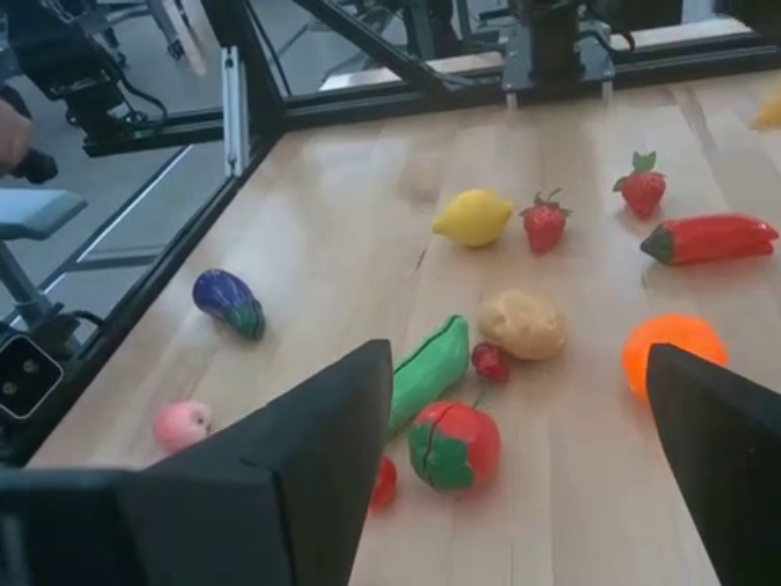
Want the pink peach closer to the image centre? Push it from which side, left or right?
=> left
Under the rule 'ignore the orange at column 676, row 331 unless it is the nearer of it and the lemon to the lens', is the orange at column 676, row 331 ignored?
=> no
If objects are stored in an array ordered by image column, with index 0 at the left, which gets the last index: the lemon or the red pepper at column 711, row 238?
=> the red pepper
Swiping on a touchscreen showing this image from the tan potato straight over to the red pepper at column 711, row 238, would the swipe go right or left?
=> right
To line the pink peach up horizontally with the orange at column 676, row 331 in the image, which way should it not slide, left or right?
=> left
